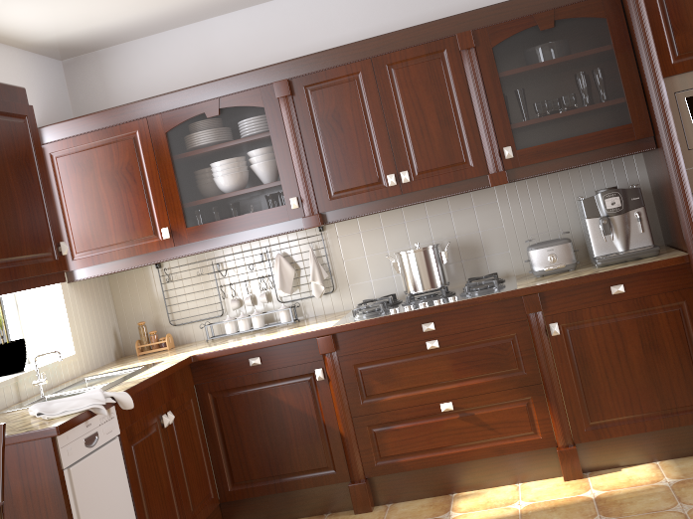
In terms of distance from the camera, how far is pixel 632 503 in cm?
334

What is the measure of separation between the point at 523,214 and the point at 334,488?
1563 mm

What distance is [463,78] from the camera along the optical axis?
3837 mm

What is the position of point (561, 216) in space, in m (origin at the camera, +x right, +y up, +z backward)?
(1.03, 0.21, -4.26)

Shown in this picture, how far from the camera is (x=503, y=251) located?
4.32 metres

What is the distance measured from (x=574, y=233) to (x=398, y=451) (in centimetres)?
134

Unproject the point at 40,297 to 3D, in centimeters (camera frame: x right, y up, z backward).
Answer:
(-147, -18, -421)

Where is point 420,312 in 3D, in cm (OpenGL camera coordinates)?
(31, -22, -379)

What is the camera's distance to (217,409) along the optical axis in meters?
4.03

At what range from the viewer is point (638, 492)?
344 cm

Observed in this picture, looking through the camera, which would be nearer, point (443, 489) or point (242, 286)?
point (443, 489)

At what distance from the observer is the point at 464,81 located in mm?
3837

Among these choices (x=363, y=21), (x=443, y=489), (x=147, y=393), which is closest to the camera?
(x=147, y=393)

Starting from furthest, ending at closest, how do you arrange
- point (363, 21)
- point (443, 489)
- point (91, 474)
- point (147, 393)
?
point (363, 21) > point (443, 489) > point (147, 393) > point (91, 474)

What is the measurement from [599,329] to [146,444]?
1887 millimetres

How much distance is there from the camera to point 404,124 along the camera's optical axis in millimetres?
3906

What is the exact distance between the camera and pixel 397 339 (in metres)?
3.86

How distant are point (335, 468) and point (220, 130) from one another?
5.29ft

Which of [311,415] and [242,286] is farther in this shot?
[242,286]

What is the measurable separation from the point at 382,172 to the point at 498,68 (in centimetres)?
68

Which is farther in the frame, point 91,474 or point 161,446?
point 161,446

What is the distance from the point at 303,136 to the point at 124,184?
2.97ft

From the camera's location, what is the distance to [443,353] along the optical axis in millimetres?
3834
